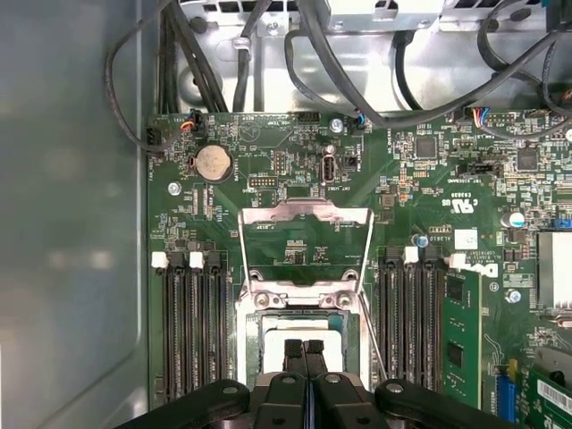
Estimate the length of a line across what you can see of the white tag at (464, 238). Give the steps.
True span ≈ 1.3 cm
Opposite edges: (454, 238), (477, 238)
Span in pixels = 477 - 454 = 23 px
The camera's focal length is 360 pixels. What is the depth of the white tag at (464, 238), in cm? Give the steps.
Depth = focal length · true span / span in pixels = 360 · 1.3 / 23 = 20.3 cm
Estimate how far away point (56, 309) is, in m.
0.131
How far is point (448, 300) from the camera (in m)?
0.190
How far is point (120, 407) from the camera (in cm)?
17.8
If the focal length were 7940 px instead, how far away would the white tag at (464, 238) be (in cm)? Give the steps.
Depth = focal length · true span / span in pixels = 7940 · 1.3 / 23 = 448.8 cm
